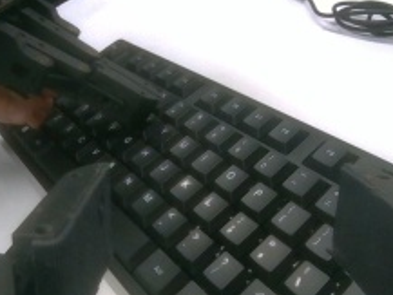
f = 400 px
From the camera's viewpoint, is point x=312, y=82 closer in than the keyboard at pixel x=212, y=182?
no
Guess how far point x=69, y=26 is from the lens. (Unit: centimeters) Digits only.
25
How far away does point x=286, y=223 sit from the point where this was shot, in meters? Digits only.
0.17
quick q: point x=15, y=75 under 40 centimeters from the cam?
yes
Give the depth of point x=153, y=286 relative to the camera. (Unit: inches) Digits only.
7
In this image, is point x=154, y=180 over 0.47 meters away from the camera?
no
